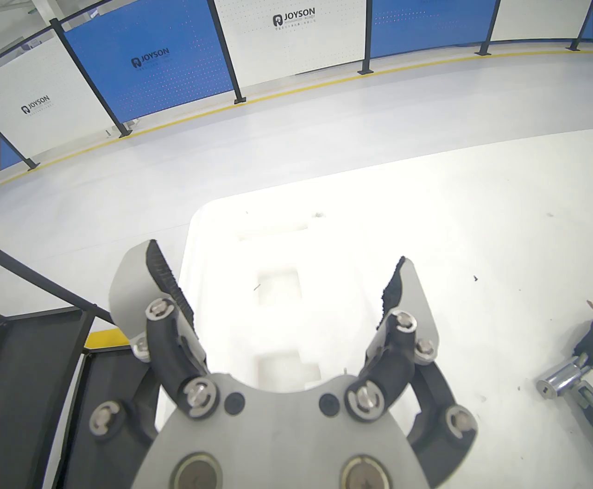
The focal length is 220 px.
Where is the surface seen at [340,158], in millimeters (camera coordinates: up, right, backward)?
(594, 377, -1448)

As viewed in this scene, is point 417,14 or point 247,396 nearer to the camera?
point 247,396

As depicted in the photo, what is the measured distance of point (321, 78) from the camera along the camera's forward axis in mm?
2325

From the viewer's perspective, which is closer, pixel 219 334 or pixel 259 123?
pixel 219 334

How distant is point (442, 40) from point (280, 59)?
67.14 inches

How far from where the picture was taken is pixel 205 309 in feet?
0.745

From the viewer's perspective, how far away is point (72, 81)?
193.0 centimetres

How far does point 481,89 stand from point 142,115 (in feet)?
10.737

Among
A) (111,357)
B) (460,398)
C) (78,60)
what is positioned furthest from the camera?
(78,60)

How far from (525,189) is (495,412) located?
326mm

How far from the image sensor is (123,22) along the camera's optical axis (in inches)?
67.04

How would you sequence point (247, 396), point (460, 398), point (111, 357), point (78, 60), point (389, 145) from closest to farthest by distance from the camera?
point (247, 396), point (460, 398), point (111, 357), point (389, 145), point (78, 60)

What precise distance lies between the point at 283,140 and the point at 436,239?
1.662 metres

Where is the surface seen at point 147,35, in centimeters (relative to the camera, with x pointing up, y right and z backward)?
(190.0, -121.5, -181.2)

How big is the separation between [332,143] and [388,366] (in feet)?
5.650

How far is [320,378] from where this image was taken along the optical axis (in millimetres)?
180

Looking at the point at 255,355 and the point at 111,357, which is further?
the point at 111,357

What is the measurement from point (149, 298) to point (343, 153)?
159.6 cm

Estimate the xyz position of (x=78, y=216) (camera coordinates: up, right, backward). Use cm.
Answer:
(24.0, -153.7, -158.5)

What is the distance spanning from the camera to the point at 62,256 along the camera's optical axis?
133.8 cm

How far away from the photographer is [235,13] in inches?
70.59

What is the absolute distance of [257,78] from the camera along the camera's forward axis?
221.2cm

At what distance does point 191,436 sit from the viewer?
0.169 feet
